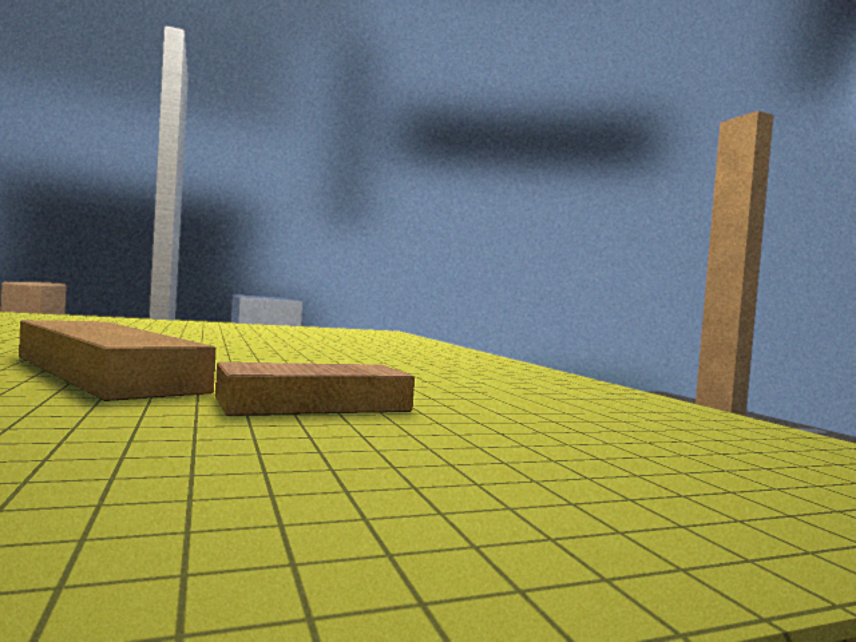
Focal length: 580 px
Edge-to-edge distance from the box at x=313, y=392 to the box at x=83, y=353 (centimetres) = 0.9
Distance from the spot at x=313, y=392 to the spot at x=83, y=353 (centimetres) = 11.1
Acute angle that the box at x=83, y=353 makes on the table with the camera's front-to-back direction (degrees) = 46
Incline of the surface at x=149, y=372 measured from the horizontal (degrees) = 90
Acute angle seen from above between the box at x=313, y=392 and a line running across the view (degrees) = 26
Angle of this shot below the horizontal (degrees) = 2
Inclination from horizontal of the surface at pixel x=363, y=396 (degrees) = 90
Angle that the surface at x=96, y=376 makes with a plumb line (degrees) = 0
